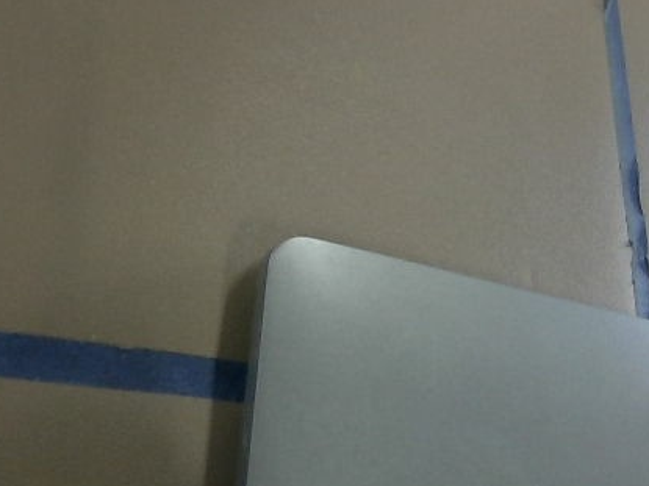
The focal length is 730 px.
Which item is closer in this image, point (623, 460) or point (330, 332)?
point (330, 332)

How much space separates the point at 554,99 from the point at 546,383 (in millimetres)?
108

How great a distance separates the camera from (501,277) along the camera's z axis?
0.236 metres

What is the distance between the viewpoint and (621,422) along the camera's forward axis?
23.6 centimetres

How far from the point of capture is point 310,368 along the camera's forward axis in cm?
18.6

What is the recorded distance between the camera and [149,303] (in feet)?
0.579

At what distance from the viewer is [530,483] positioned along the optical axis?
0.212 meters

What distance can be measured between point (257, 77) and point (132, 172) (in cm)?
5.0

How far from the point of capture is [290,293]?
0.189 m

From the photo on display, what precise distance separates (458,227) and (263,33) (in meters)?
0.085

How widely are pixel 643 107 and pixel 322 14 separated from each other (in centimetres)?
14.7

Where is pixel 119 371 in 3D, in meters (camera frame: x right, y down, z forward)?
(-0.048, 0.030, 0.169)

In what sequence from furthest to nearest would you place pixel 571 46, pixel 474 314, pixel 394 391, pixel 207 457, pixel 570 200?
pixel 571 46 > pixel 570 200 > pixel 474 314 > pixel 394 391 > pixel 207 457

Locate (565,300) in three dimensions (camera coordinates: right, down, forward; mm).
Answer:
(77, 18, 238)

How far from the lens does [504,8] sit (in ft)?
0.888

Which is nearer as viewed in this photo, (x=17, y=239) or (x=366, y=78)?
(x=17, y=239)

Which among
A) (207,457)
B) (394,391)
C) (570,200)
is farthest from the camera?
(570,200)

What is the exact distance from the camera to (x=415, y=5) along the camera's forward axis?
0.814ft

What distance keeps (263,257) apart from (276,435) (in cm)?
4.7

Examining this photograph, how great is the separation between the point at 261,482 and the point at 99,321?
0.054 metres

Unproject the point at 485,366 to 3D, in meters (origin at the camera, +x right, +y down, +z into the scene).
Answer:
(0.046, 0.036, 0.215)

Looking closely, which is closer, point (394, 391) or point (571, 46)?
point (394, 391)

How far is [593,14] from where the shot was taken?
0.297m
